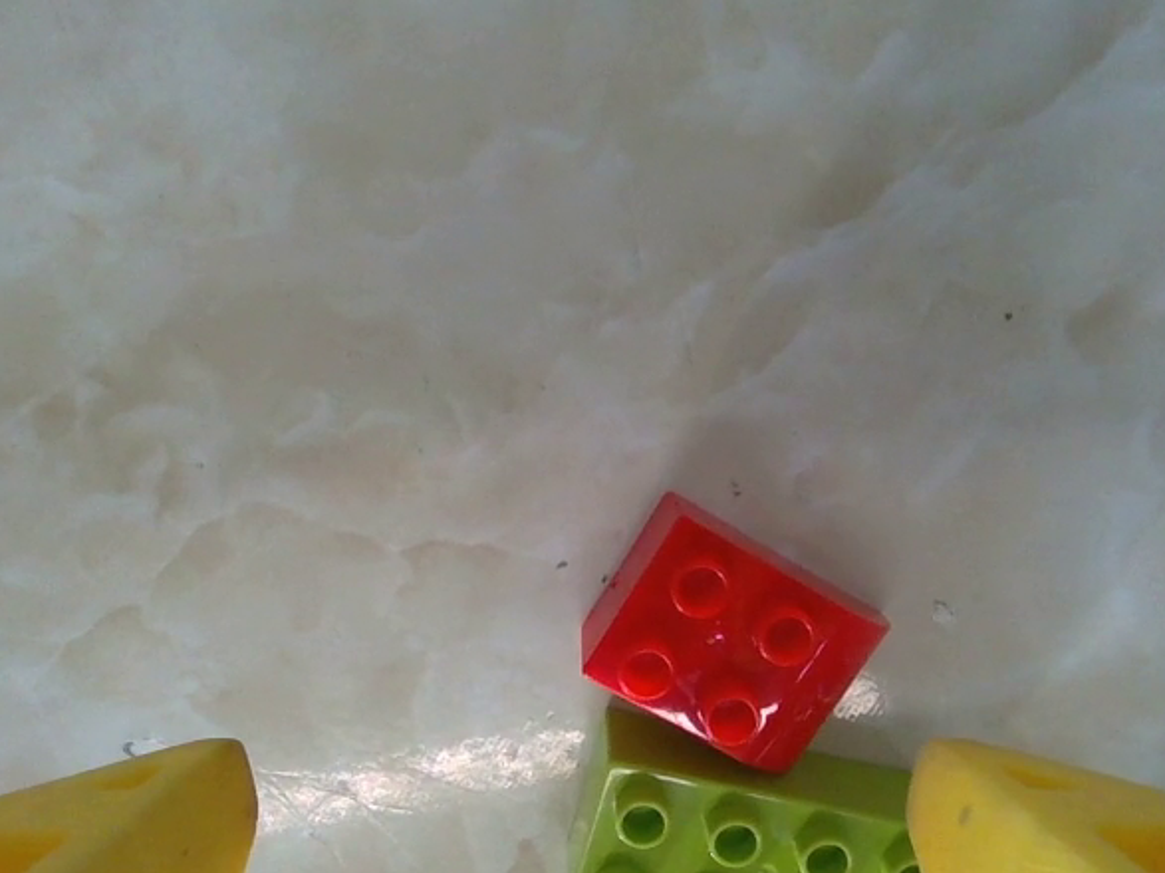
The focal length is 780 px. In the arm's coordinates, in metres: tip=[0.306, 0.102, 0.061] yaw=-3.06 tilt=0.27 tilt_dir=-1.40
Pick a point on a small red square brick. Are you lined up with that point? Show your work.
Small red square brick: pixel (733, 631)
Where the gripper would land: (588, 661)
Offset right in the picture ≈ 0.023 m
Offset up in the picture ≈ 0.005 m
Picture right, in the arm's axes = (cos(yaw), sin(yaw)) = (cos(-3.06), sin(-3.06)) = (-0.997, -0.082)
Picture up, in the arm's axes = (-sin(yaw), cos(yaw)) = (0.082, -0.997)
Move = offset right × picture right + offset up × picture up = 0.023 × (-0.997, -0.082) + 0.005 × (0.082, -0.997) = (-0.023, -0.007) m
New position = tip + move = (0.306, 0.102) + (-0.023, -0.007) = (0.283, 0.095) m
Distance to move = √((-0.023)² + (-0.007)²) = 0.024 m
Lined up (within 0.02 m)? 0.024 ≥ 0.02, so no
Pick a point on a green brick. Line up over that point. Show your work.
Green brick: pixel (759, 850)
Where the gripper would land: (588, 661)
Offset right in the picture ≈ 0.029 m
Offset up in the picture ≈ -0.031 m
Picture right, in the arm's axes = (cos(yaw), sin(yaw)) = (cos(-3.06), sin(-3.06)) = (-0.997, -0.082)
Picture up, in the arm's axes = (-sin(yaw), cos(yaw)) = (0.082, -0.997)
Move = offset right × picture right + offset up × picture up = 0.029 × (-0.997, -0.082) + (-0.031) × (0.082, -0.997) = (-0.031, 0.029) m
New position = tip + move = (0.306, 0.102) + (-0.031, 0.029) = (0.275, 0.131) m
Distance to move = √((-0.031)² + 0.029²) = 0.042 m
Lined up before moving (within 0.02 m)? 0.042 ≥ 0.02, so no
